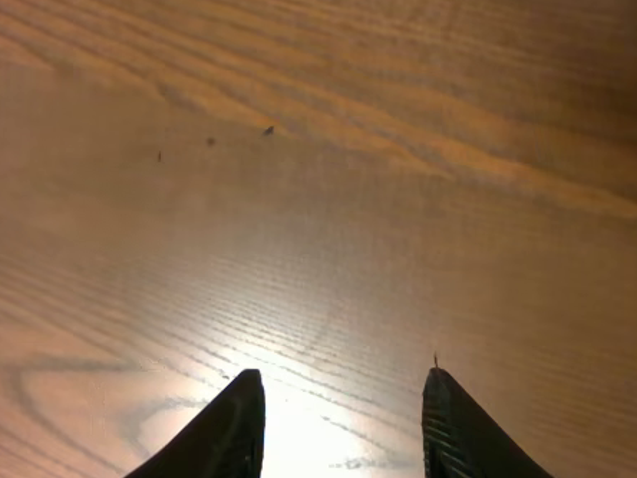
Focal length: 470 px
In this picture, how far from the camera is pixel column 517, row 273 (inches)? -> About 11.0 inches from the camera.
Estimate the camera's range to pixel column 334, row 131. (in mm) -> I'd say 301 millimeters.
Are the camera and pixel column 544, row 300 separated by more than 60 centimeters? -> no
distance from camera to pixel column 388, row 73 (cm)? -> About 29.3 centimeters from the camera.
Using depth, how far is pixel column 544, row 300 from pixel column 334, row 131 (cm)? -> The distance is about 16.8 centimeters.
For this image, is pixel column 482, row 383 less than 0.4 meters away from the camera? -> yes
